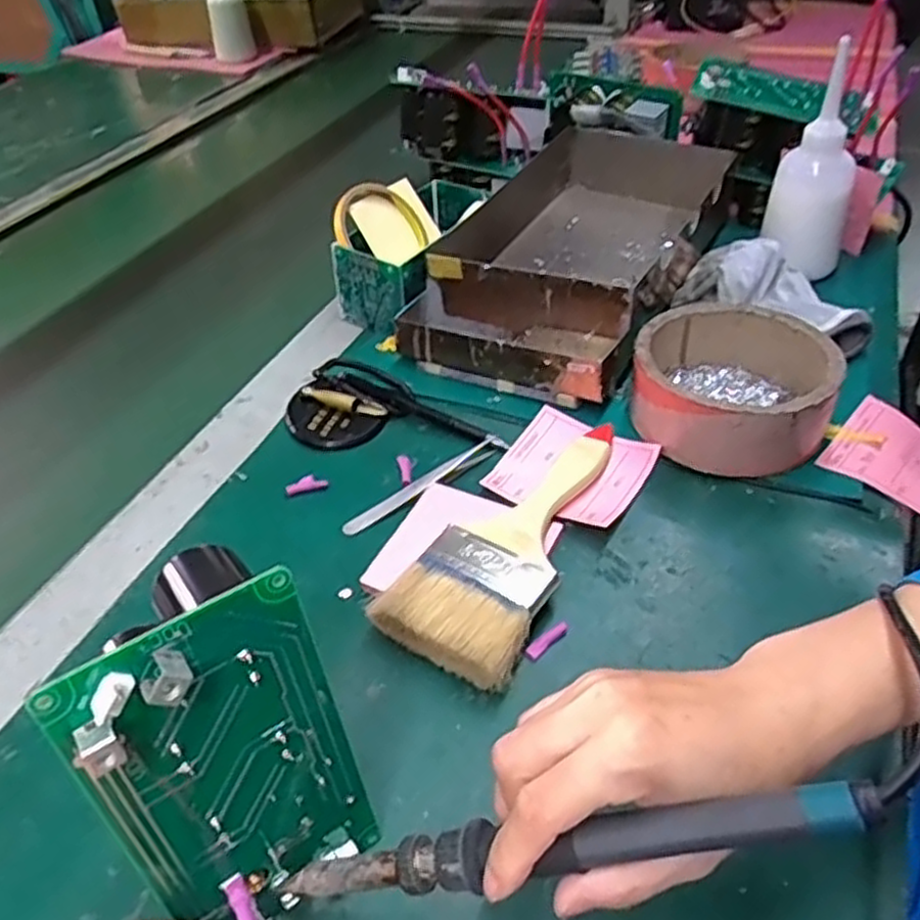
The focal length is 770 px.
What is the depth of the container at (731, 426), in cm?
49.5
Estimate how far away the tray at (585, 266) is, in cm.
62.9
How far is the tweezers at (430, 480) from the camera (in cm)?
47.8
